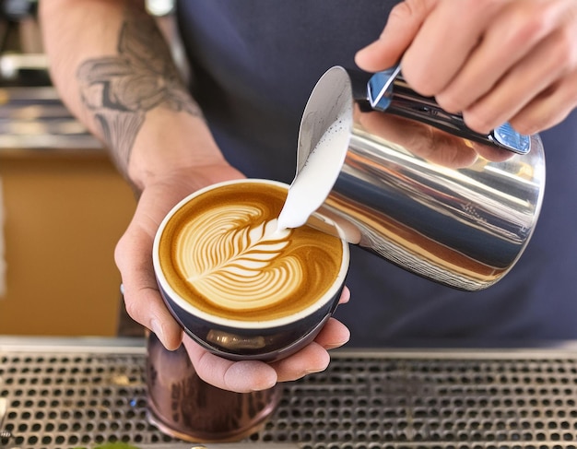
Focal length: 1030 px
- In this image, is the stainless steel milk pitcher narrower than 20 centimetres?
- yes
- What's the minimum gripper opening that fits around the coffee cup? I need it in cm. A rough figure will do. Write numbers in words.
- ten centimetres
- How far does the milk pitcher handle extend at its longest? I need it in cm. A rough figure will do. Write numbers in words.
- nine centimetres
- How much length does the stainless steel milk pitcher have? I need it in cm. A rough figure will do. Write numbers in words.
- thirteen centimetres
